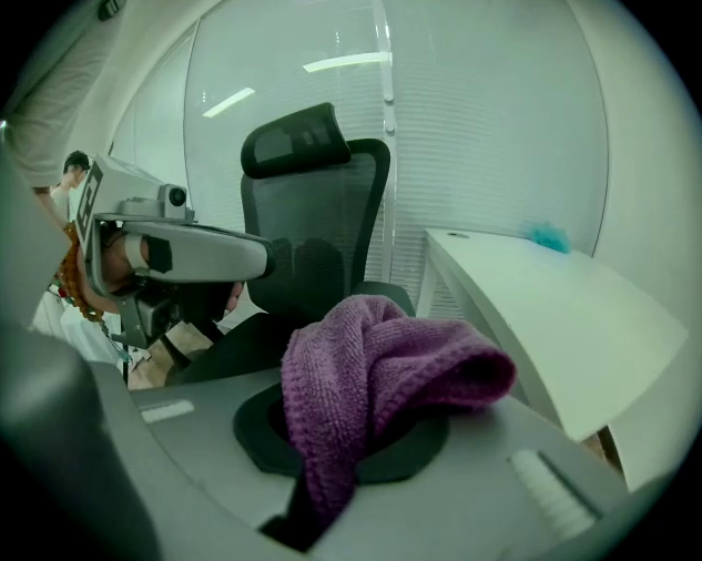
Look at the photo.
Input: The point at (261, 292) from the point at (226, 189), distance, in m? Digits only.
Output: 0.568
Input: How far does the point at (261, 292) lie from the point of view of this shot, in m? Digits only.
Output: 0.573
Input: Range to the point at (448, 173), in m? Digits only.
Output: 0.464
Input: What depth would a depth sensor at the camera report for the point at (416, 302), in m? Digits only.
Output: 0.696
